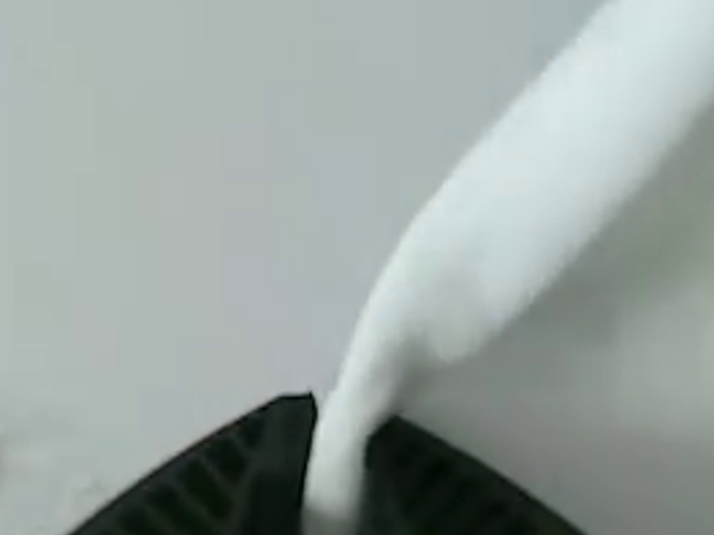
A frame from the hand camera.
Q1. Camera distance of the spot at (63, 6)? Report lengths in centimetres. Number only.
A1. 54.4

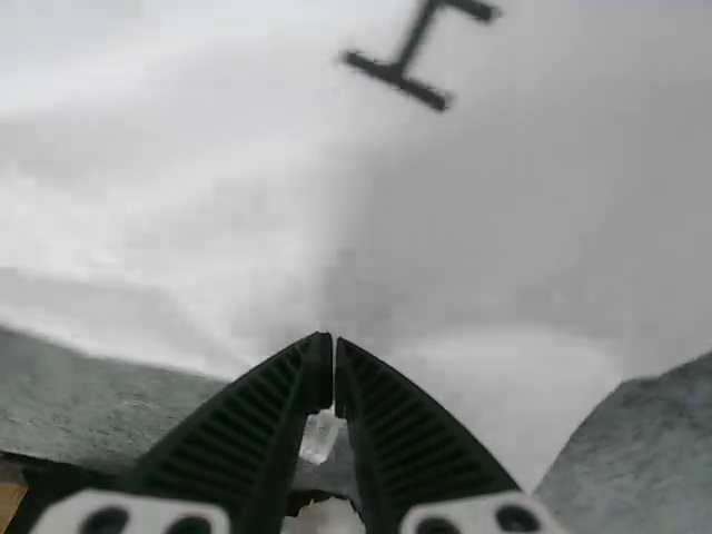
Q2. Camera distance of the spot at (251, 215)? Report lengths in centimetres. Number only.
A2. 13.6

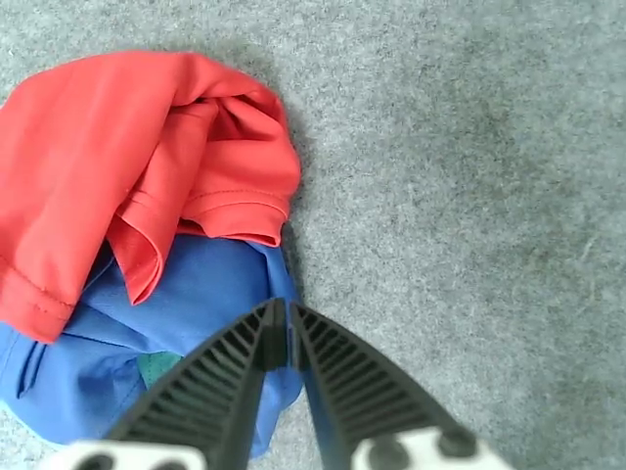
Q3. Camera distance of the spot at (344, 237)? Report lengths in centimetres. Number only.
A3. 28.4

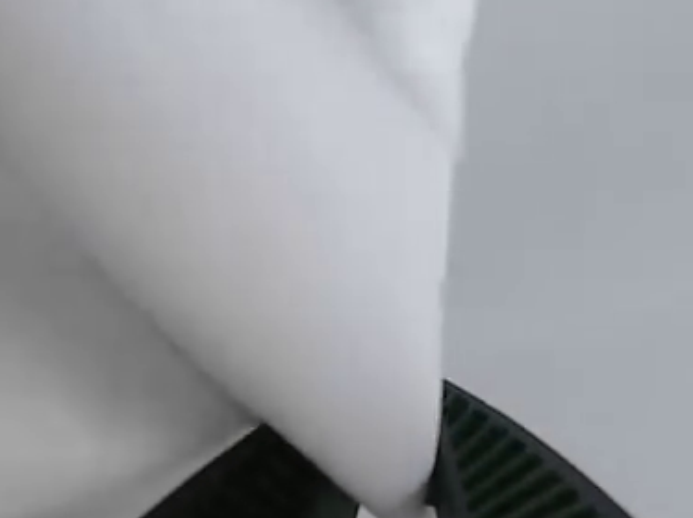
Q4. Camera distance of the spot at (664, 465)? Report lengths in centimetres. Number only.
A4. 42.9

